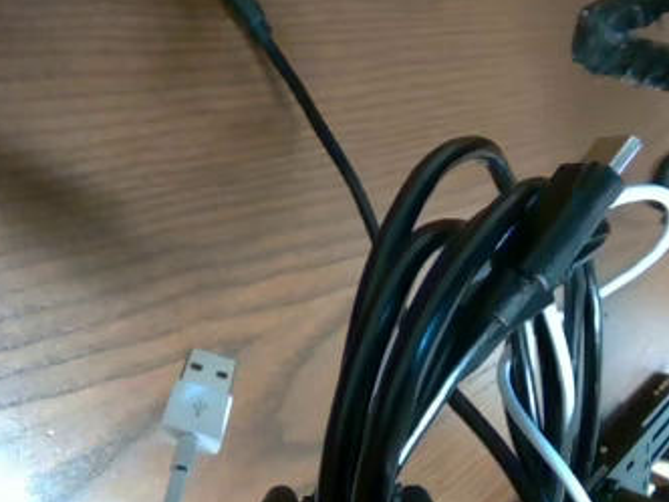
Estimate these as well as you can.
i need the depth for the spot at (x=25, y=121)
Measure in centimeters. No need to be exact. Don't use digits.
Eighteen centimetres
i need the depth for the spot at (x=51, y=128)
Measure in centimeters. No need to be exact. Don't use digits.
Nineteen centimetres
i need the depth for the spot at (x=351, y=297)
Measure in centimeters. No need to be exact. Don't use digits.
Twenty-nine centimetres
i need the depth for the spot at (x=385, y=176)
Measure in centimeters. No need to be exact. Don't use digits.
Twenty-nine centimetres
